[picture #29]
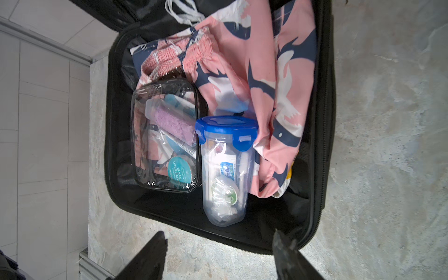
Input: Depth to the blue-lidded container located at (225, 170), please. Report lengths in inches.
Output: Around 8.6 inches.
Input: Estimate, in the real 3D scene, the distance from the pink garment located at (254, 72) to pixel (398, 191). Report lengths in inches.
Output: Around 9.4 inches.
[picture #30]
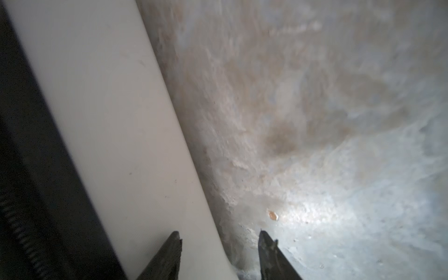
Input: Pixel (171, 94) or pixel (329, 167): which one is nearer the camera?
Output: Pixel (329, 167).
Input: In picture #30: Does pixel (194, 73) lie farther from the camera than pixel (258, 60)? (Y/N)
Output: Y.
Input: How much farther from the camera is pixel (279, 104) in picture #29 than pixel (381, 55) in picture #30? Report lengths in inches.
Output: 3.9 inches.
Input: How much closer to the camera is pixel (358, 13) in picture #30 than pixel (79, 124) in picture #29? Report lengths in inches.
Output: 23.0 inches.
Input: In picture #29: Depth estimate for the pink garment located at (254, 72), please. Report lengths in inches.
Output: Around 7.4 inches.
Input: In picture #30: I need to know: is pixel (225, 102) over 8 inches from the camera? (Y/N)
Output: N.
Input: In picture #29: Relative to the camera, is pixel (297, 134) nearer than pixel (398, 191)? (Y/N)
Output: Y.
